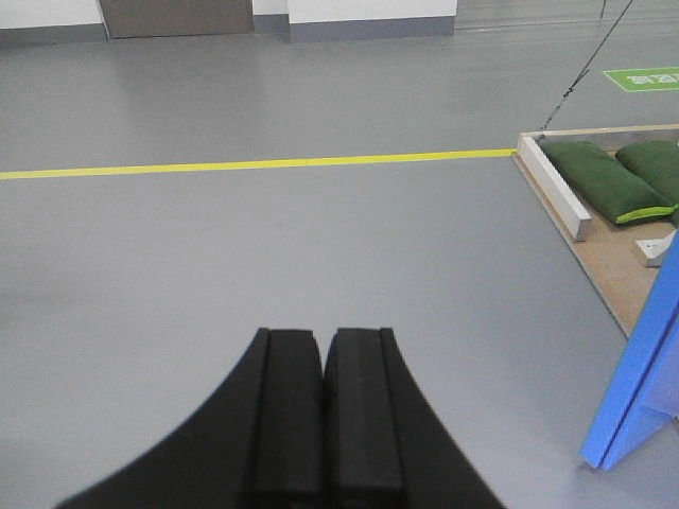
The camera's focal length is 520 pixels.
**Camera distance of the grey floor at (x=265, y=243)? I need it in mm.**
around 1597 mm

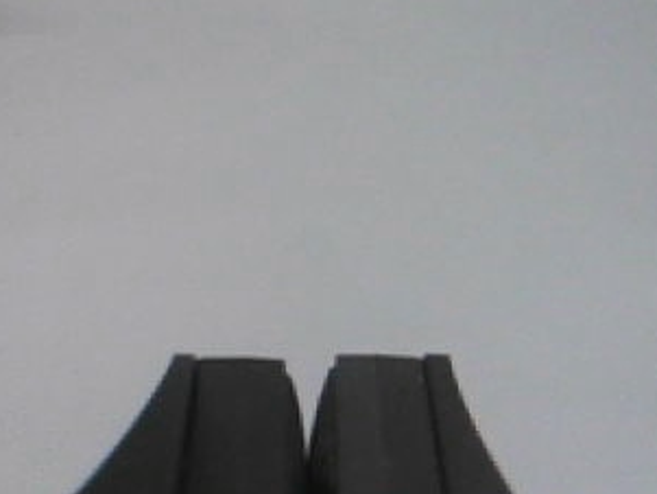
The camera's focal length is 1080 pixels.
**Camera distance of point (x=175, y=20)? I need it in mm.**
around 2002 mm

